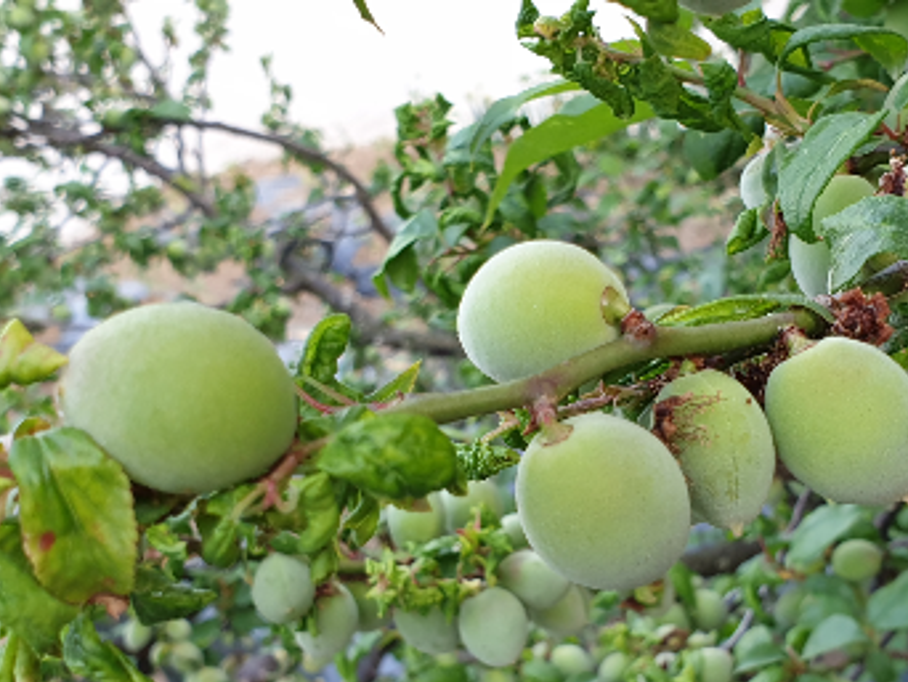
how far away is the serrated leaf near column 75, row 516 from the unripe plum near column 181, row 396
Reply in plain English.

The distance separating the unripe plum near column 181, row 396 and the serrated leaf near column 75, row 516 is roughly 0.9in.

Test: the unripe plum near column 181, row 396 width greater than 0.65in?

Yes.

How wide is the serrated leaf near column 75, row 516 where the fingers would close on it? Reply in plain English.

The physical width of the serrated leaf near column 75, row 516 comes out to 0.7in.

